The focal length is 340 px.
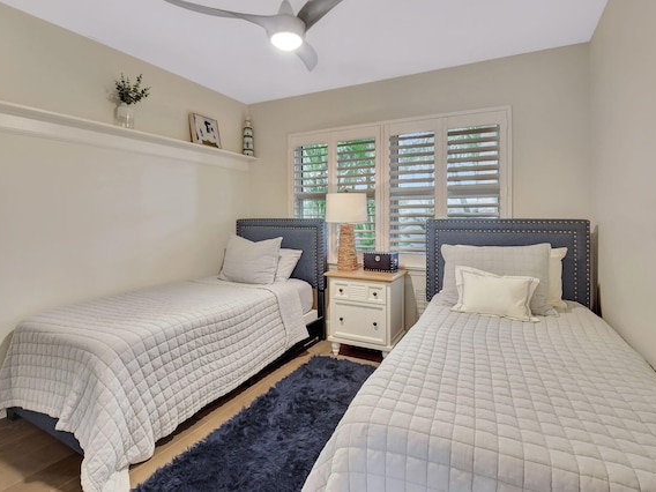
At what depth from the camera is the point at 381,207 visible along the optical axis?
3.18 metres

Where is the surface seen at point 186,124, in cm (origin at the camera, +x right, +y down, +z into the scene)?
(-132, -114, 326)

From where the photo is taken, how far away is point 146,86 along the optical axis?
2.91 metres

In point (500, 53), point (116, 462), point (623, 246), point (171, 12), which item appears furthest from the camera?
point (500, 53)

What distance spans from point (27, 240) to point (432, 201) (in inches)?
116

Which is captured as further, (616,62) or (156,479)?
(616,62)

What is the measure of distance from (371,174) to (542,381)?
2343 millimetres

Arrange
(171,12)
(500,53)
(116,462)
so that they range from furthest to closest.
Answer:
(500,53)
(171,12)
(116,462)

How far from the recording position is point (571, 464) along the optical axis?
31.2 inches

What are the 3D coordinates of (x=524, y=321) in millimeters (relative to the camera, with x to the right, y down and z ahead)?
(1097, 421, 1880)

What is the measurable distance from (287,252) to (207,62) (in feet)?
5.75

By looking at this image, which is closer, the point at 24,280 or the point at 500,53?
the point at 24,280

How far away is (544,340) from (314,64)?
84.3 inches

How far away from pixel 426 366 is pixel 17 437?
2288 mm

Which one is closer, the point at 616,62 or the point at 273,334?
the point at 616,62

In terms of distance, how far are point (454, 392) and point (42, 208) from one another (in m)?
2.66

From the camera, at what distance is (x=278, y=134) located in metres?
3.73

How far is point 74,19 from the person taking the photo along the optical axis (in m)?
2.28

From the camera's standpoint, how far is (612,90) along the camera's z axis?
1.95 meters

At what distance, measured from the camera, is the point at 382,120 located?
3.16m

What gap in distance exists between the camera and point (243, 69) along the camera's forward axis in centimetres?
301

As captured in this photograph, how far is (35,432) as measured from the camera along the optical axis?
2013 mm

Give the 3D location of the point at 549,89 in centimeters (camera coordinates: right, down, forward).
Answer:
(169, -120, 258)
